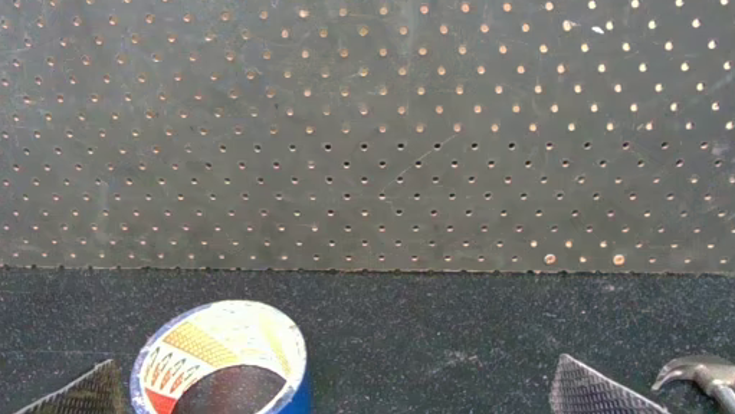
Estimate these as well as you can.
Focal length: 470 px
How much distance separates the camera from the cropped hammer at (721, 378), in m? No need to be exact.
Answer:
The camera is separated from the cropped hammer at (721, 378) by 0.28 m.
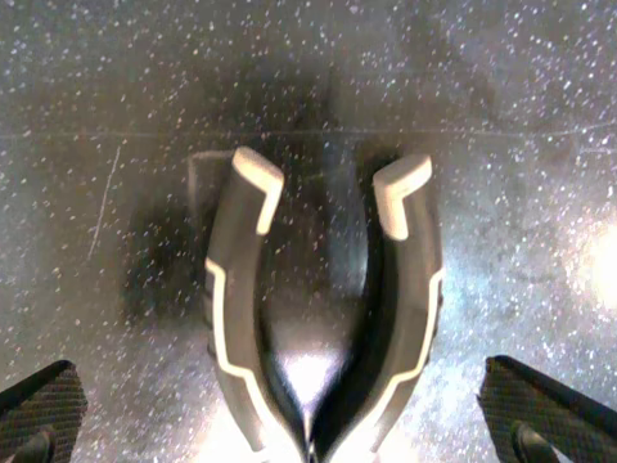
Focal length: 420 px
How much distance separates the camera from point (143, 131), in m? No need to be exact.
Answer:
The camera is separated from point (143, 131) by 0.10 m.
